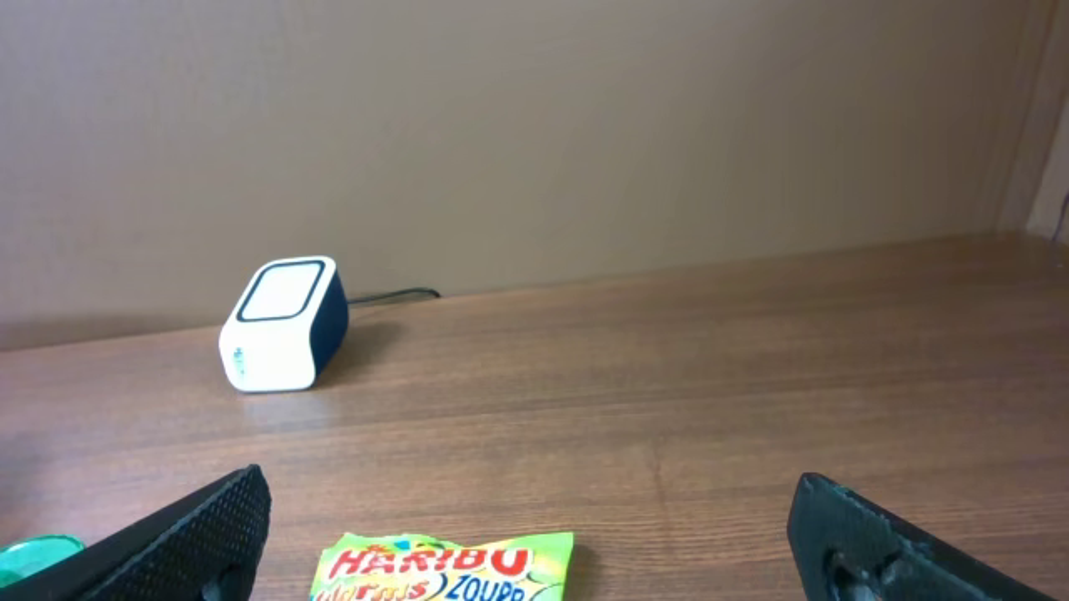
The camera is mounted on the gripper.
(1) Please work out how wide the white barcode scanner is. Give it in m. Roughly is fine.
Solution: 0.11
